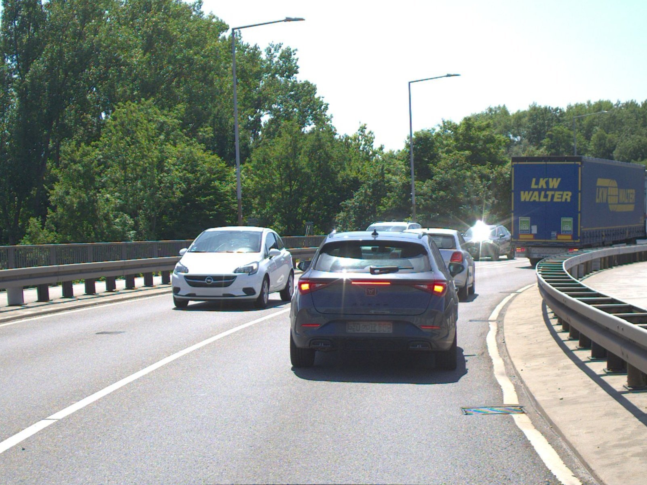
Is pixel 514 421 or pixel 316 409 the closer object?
pixel 514 421

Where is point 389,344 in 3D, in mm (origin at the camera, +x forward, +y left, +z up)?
(13152, -628, -959)

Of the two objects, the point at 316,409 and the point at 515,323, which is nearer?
the point at 316,409

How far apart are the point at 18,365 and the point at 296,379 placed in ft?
10.8

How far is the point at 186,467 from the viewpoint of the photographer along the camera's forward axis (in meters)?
8.71

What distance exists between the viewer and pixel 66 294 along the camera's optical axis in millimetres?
27857

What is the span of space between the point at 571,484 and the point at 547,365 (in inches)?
253

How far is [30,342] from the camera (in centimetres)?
1770

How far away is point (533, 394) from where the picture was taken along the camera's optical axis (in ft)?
40.4

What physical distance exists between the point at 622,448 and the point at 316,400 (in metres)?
3.50

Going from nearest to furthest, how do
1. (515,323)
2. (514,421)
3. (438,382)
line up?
(514,421) < (438,382) < (515,323)

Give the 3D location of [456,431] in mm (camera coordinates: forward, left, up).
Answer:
(10183, -975, -1378)

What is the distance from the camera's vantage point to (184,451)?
922 cm

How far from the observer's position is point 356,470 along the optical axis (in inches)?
337

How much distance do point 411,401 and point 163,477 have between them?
3.98 meters

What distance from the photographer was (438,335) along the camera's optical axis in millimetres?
13322

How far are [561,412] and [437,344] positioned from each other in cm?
256

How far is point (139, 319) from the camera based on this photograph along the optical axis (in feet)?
71.3

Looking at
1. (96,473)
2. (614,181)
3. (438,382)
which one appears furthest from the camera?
(614,181)

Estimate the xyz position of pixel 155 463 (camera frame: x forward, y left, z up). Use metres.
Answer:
(8.80, 1.07, -1.39)

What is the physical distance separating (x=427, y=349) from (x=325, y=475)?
4.94m

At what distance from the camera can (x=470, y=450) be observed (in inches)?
368

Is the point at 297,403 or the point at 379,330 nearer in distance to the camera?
the point at 297,403
